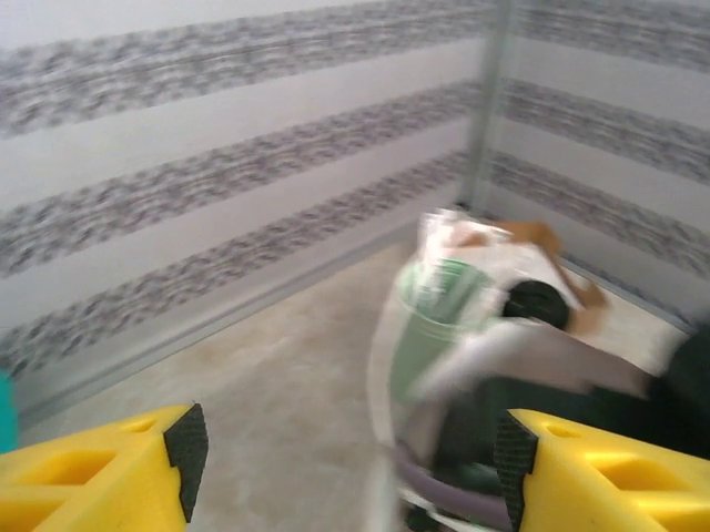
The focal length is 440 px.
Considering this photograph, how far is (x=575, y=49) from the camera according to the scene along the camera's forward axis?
655 millimetres

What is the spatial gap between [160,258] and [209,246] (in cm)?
6.5

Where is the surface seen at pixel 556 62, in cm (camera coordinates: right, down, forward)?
(33.1, -32.8, 68.4)

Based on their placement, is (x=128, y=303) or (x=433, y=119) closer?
(x=128, y=303)

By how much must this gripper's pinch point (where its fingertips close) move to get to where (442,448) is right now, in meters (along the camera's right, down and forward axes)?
(0.043, 0.048, 0.106)

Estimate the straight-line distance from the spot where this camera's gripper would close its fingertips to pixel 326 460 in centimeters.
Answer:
41.4

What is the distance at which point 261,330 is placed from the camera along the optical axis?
61.7 cm

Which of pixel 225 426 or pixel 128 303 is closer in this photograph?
pixel 225 426

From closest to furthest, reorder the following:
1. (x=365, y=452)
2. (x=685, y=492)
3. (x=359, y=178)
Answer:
(x=685, y=492), (x=365, y=452), (x=359, y=178)

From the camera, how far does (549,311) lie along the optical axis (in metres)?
0.475

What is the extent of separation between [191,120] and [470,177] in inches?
22.97

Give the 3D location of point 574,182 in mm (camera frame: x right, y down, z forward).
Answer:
(387, -149, 741)

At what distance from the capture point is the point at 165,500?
7.7cm

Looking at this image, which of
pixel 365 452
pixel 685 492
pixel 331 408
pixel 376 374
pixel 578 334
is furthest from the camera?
pixel 578 334

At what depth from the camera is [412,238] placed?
0.790 m

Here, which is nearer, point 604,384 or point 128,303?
point 604,384

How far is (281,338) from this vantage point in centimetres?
60.5

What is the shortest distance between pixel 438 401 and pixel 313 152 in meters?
0.478

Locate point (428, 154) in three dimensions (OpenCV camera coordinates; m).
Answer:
(0.147, -0.209, 0.791)

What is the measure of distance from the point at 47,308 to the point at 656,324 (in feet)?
2.615

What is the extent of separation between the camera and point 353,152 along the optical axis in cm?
67.2

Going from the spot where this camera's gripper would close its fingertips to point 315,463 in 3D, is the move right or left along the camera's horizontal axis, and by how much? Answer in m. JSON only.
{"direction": "left", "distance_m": 0.035}

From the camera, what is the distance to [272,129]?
0.563 m

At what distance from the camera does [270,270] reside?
0.681m

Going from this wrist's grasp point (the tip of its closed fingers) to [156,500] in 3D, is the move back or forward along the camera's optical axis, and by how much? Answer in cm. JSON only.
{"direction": "back", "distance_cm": 2.0}

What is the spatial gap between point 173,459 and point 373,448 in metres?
0.436

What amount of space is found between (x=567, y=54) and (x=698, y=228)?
0.323 metres
